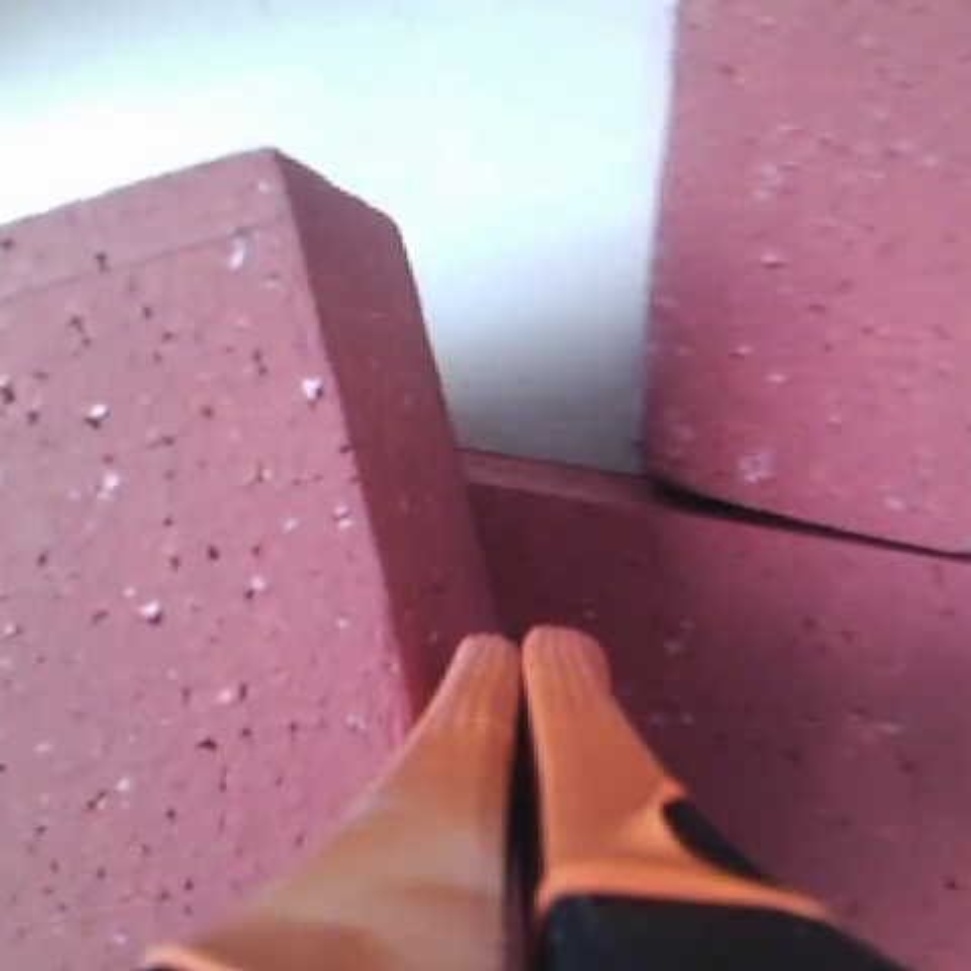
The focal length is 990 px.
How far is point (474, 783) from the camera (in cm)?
8.2
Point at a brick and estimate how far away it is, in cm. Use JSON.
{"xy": [172, 622], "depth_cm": 12.1}
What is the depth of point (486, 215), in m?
0.211
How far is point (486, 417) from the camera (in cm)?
21.4
